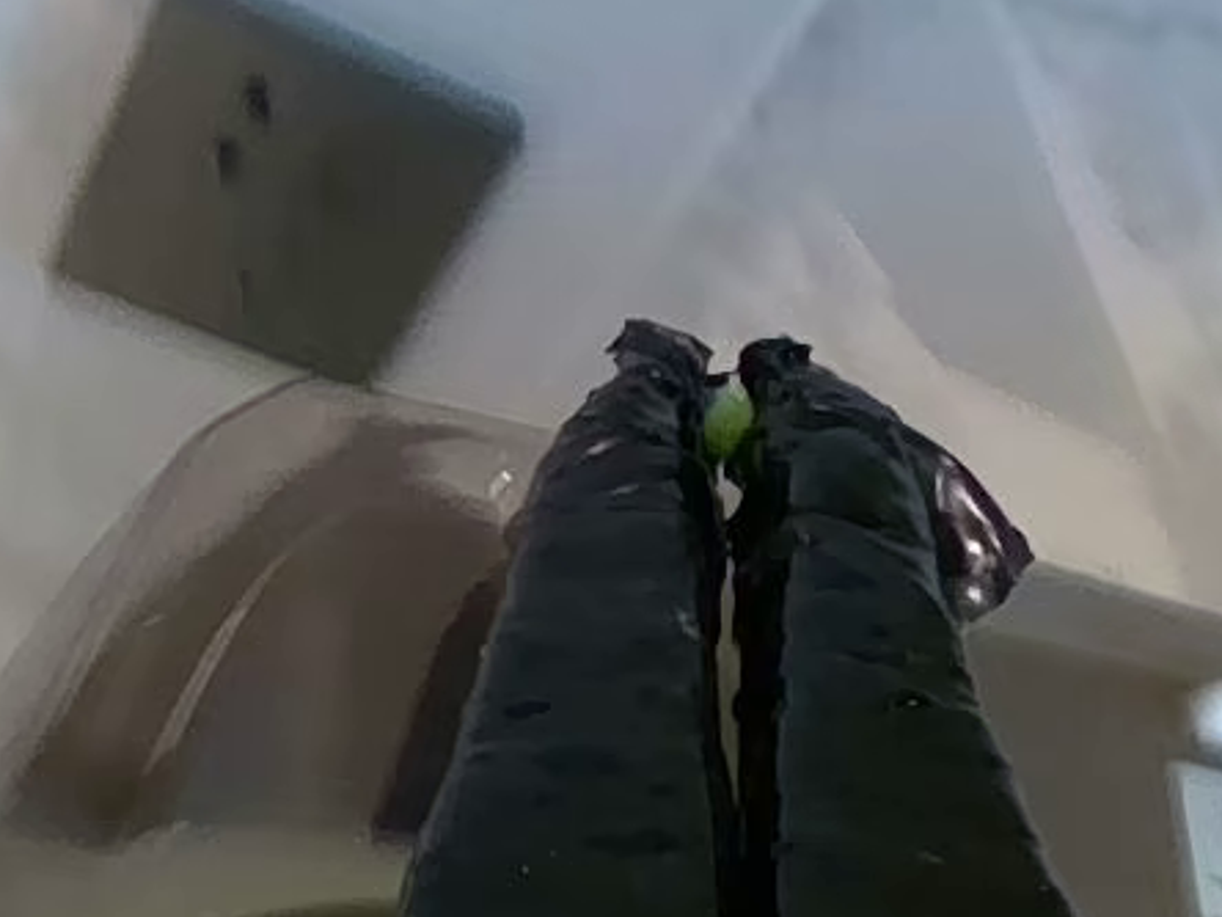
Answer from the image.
### With the gripper opened to 4 cm, will the wall socket fit between the fingers? (Y/N)
N.

### Depth to the wall socket, please.
Approximately 43.3 cm.

